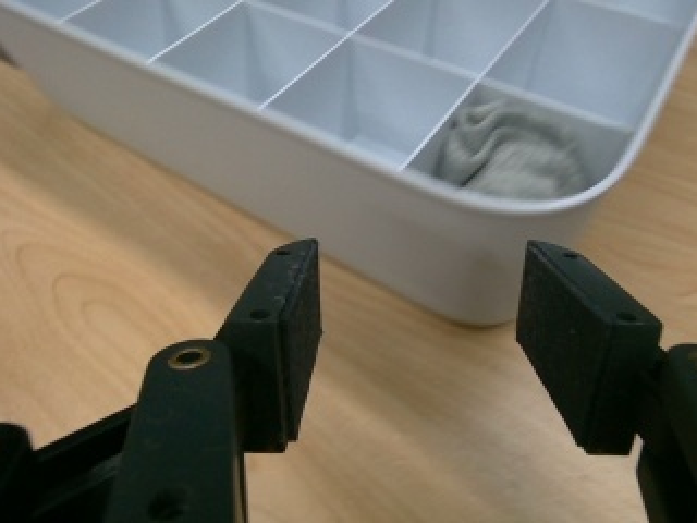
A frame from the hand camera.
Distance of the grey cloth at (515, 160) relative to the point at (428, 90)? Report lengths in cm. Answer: 5.2 cm
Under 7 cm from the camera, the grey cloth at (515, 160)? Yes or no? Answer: no
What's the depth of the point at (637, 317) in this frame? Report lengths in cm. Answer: 7.0 cm
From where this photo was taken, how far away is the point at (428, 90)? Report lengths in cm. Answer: 20.0 cm
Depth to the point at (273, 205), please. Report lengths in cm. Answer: 19.4 cm
